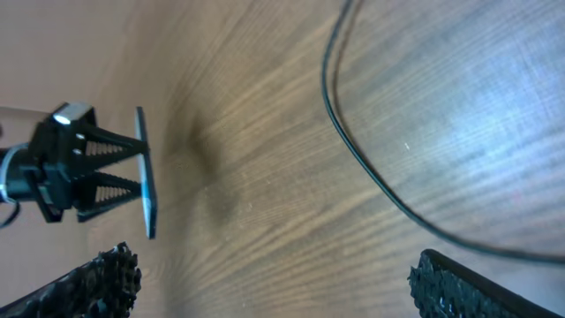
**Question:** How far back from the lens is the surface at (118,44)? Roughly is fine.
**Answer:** Its depth is about 683 millimeters.

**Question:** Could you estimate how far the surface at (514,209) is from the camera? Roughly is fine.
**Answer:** Depth: 177 millimeters.

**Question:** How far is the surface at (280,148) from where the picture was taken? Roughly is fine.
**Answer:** Looks like 314 millimeters.

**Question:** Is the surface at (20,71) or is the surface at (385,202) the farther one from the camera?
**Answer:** That would be the surface at (20,71).

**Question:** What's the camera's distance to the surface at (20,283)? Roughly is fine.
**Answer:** Maybe 766 millimeters.

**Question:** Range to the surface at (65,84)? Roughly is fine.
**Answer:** I'd say 796 millimeters.

